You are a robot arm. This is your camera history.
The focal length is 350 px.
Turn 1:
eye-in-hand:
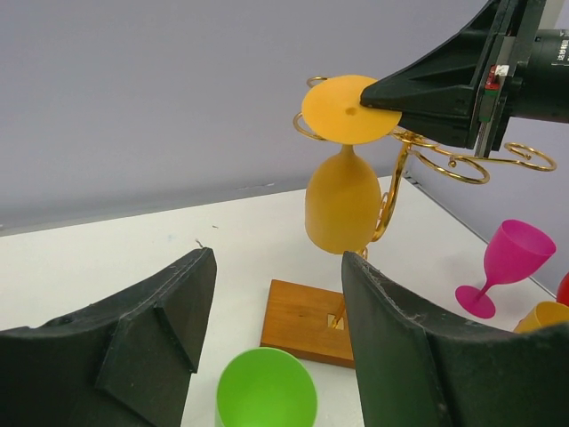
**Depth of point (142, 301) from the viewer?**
Point (142, 301) sits about 3.4 in away.

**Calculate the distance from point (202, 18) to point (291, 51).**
About 6.8 in apart.

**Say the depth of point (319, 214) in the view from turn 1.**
The camera is 13.5 in from point (319, 214) in the view from turn 1.

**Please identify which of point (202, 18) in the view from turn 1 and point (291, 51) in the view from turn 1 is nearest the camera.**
Going with point (202, 18) in the view from turn 1.

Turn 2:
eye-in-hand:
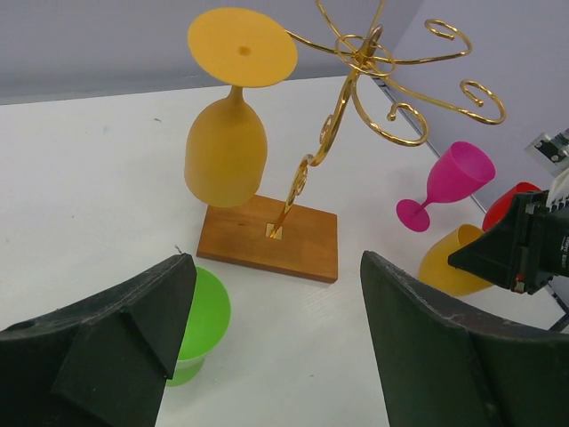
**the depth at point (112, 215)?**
Close to 19.3 in.

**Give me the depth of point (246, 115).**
Somewhere near 11.5 in.

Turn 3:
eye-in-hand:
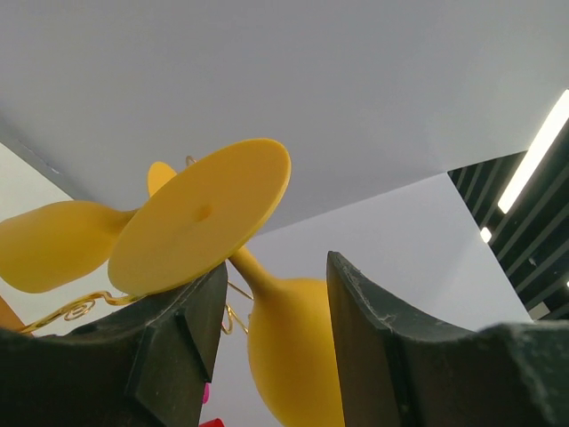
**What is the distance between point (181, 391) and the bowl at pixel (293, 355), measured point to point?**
That's roughly 2.6 in.

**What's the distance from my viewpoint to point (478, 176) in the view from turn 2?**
Maybe 22.0 in.

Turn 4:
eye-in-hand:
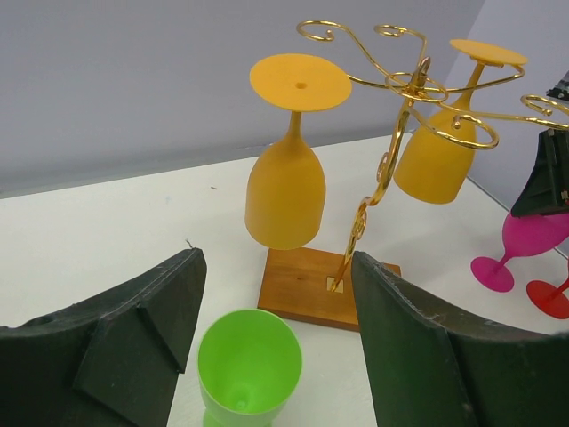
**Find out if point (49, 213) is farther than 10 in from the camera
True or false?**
true

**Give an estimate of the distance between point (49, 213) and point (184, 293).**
Straight line: 21.2 in.

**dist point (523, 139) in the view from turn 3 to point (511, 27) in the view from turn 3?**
Around 17.0 in, point to point.

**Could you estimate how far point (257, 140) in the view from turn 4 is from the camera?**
Depth: 30.1 in.

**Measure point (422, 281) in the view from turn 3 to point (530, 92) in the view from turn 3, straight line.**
Best guess: 21.3 in.

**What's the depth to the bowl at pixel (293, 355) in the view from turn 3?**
5.7 in from the camera.

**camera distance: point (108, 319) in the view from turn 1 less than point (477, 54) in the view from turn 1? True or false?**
true

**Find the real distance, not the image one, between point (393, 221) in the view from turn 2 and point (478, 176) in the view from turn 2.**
Somewhere around 6.5 in.

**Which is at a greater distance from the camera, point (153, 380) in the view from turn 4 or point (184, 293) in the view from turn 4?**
Point (184, 293) in the view from turn 4 lies farther out.

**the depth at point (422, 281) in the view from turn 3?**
It's 36.3 in away.

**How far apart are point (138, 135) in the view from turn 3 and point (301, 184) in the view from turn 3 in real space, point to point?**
The distance is about 16.7 in.

